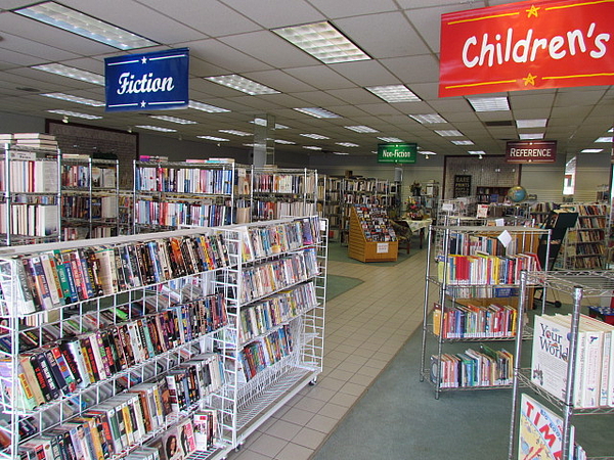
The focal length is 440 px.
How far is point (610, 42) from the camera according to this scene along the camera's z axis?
8.36 feet

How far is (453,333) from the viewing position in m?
4.12

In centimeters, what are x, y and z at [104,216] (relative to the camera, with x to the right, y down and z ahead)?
(-345, -24, 746)

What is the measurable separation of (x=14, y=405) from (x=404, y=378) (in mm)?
3542

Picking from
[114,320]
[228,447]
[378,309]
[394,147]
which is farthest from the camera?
[394,147]

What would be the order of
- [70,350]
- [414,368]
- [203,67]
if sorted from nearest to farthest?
[70,350] → [414,368] → [203,67]

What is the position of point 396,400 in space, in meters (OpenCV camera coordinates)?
(0.81, 1.55, 3.97)

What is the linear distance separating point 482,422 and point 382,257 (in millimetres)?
7685

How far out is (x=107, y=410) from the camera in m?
2.16

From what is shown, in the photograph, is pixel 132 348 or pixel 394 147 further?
pixel 394 147

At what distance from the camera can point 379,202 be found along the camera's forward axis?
13.9 metres

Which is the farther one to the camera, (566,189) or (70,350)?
(566,189)

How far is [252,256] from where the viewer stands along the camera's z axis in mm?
3217

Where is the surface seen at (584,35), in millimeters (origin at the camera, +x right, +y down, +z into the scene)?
(1638, -1150, 2580)

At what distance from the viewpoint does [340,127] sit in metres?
10.8

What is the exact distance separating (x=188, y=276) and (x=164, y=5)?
7.86ft

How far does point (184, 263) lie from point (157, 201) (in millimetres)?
4640

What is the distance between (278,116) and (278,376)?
21.3 ft

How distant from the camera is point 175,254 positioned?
259cm

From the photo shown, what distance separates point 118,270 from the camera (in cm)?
221

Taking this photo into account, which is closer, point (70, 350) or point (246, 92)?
point (70, 350)

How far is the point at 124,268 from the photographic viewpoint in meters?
2.25

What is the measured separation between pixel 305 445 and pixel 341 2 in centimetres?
340
